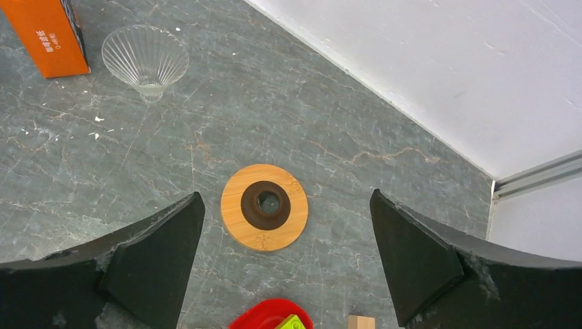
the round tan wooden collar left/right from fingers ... left by 2.9 cm
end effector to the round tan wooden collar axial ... 9.5 cm
